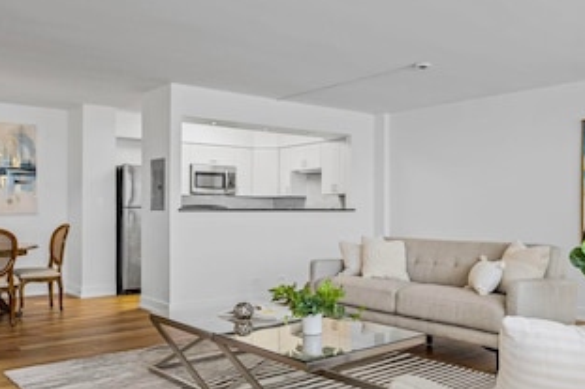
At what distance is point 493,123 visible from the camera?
656 centimetres

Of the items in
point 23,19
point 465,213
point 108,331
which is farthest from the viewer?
point 465,213

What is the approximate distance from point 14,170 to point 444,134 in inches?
212

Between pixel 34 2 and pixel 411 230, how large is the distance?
515 cm

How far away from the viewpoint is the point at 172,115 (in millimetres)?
6204

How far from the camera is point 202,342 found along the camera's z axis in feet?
15.5

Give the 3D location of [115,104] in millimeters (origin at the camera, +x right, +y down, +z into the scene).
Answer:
(-2159, -1112, 7544)

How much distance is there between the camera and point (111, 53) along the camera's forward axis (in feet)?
16.7

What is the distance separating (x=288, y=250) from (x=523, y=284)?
3721mm

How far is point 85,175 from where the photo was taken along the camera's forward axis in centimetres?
767

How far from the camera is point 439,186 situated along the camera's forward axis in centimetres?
721

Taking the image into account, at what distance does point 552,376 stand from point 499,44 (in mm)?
3658

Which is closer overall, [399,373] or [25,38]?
[399,373]

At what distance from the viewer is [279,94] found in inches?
267

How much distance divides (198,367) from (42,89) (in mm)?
4043

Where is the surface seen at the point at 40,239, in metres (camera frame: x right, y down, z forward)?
(-3.19, 0.59, 7.86)

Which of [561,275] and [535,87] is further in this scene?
[535,87]

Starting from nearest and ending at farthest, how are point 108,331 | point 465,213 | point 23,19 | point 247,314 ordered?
point 247,314, point 23,19, point 108,331, point 465,213

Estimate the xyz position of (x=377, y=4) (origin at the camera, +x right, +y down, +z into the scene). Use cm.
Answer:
(55, -121, 372)

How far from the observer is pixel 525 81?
582cm

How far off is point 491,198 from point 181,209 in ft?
11.4

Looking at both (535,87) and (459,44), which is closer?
(459,44)

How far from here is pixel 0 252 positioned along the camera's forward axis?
19.1 feet
